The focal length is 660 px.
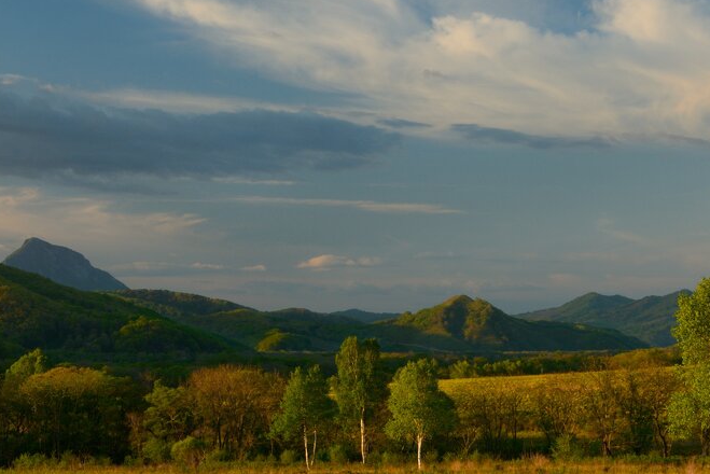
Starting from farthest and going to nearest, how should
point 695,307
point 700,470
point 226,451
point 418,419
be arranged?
point 226,451 → point 418,419 → point 700,470 → point 695,307

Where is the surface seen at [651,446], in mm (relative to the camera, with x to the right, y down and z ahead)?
(29944, 21243, 66634)

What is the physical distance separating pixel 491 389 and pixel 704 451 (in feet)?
81.5

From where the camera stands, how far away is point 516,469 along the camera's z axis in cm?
4184

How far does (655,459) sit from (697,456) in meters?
3.43

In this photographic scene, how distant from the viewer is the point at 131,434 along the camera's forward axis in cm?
6980

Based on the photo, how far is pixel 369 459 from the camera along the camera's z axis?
59151mm

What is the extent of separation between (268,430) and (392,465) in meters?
25.0

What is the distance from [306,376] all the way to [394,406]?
1171cm

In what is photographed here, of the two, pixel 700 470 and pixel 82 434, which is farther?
pixel 82 434

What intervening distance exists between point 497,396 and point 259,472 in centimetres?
3878

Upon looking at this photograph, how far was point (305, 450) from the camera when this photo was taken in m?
62.8

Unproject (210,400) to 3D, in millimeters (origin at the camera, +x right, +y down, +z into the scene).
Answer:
(-15335, 17476, 71038)

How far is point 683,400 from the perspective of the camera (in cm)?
3076

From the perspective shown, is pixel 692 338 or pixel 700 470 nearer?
pixel 692 338

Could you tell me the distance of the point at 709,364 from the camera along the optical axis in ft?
97.8

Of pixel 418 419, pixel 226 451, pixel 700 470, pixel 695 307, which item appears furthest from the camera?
pixel 226 451

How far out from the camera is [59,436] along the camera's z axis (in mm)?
67900

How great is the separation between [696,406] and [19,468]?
144ft

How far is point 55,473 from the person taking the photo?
39.4m

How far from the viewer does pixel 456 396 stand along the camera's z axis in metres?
76.2

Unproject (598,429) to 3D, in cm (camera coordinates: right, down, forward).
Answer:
(2464, 1952, 6678)

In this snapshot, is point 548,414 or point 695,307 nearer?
point 695,307
